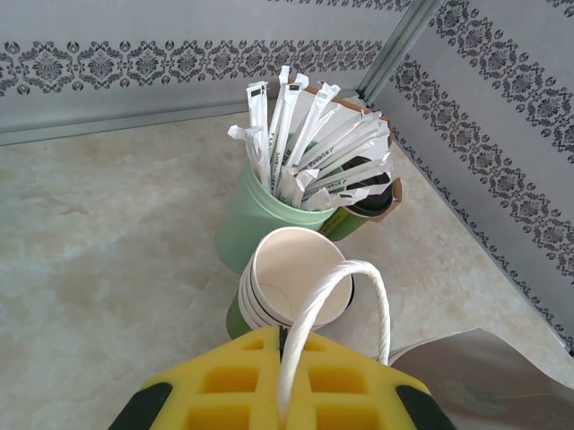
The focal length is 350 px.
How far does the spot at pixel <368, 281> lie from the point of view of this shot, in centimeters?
Around 50.9 cm
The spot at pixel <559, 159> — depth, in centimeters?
Around 58.5 cm
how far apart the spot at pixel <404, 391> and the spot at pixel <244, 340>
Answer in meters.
Around 0.037 m
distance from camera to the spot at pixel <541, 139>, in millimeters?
Around 597 mm
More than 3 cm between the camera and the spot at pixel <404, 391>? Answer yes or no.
Yes
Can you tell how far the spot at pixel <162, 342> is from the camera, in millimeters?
Around 369 mm
